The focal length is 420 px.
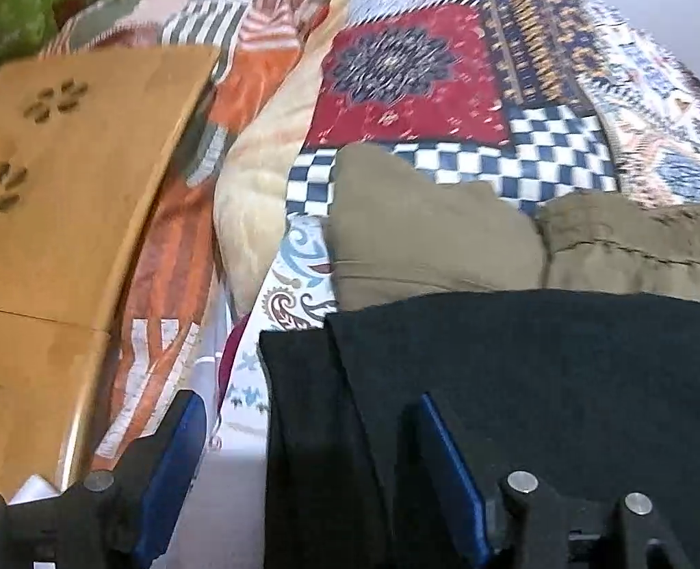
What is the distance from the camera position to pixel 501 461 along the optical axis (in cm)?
7.9

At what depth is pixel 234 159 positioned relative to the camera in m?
0.33

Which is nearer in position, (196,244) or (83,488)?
(83,488)

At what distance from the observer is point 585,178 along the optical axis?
0.27m

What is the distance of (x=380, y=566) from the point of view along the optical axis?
100 millimetres

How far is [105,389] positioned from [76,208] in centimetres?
14.0

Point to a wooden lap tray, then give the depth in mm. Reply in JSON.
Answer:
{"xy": [2, 194], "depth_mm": 261}

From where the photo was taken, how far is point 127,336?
266 mm

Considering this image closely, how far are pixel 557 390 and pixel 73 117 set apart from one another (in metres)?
0.43

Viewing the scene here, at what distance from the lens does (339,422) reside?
0.13 m

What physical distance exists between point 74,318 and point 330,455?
0.653 ft

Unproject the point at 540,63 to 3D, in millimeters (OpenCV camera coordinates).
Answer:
(176, -197, 314)

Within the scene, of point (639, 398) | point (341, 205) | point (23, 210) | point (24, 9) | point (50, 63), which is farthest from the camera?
point (24, 9)

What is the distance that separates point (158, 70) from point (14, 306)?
11.29 inches

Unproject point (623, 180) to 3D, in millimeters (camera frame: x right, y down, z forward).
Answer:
(210, -80, 266)

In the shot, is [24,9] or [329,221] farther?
[24,9]

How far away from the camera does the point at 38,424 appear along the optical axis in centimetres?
18.7

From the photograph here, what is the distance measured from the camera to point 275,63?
0.50 metres
